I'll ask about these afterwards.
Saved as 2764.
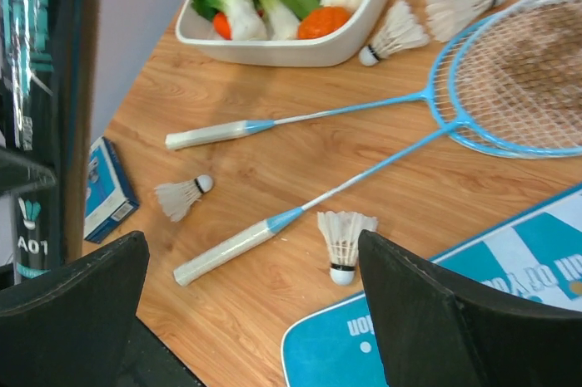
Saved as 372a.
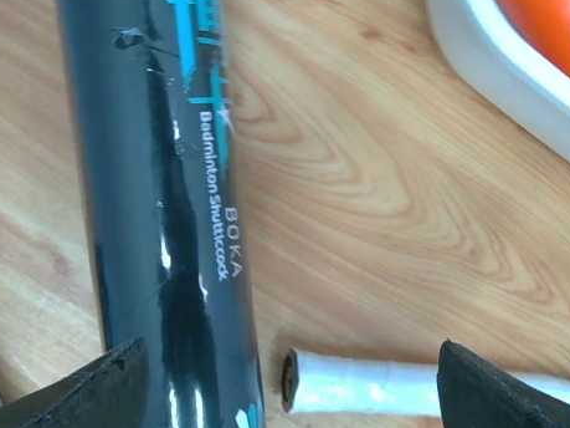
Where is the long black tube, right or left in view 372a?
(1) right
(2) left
2
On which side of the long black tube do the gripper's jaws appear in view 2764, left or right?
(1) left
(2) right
2
